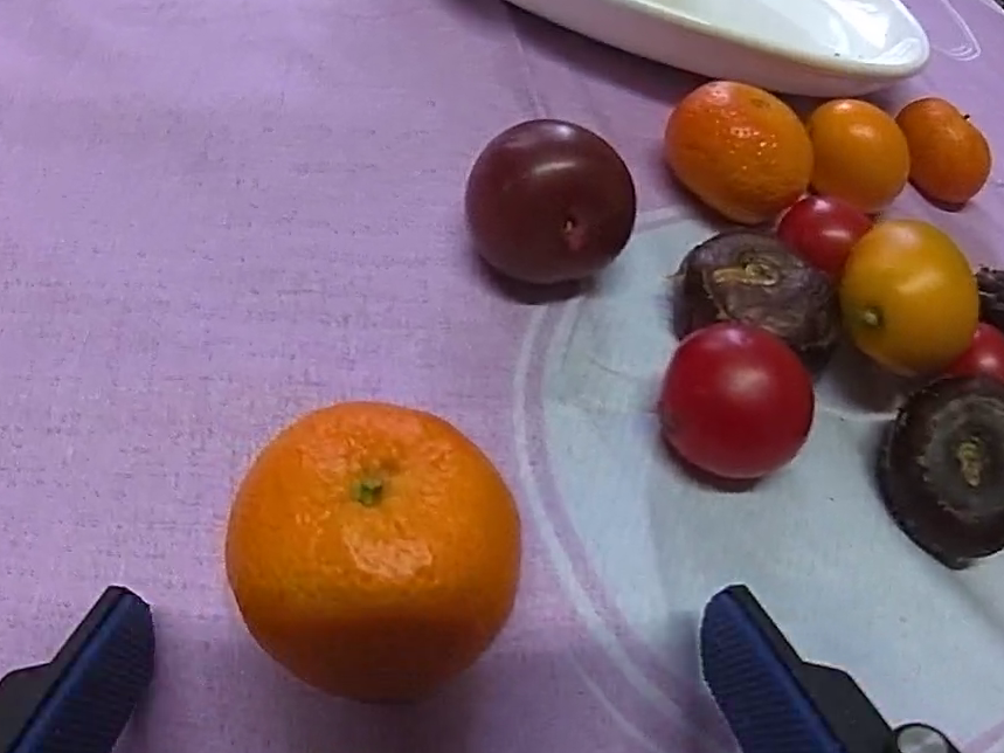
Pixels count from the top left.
Query: Horizontal direction for moving the white oval plate @ column 774, row 6 to the lone orange mandarin @ column 372, row 545? (left/right)
Result: Left.
Query: Look at the lone orange mandarin @ column 372, row 545. Is the white oval plate @ column 774, row 6 closer to the camera than that, or farther?
Result: Farther.
Query: Which way, up or down in the image, would the white oval plate @ column 774, row 6 have to slide to end up at the lone orange mandarin @ column 372, row 545?
Result: Down.
Query: Is the lone orange mandarin @ column 372, row 545 too wide to be grasped by fingers that can open only to 1 inch? Reply YES or NO.
Result: YES.
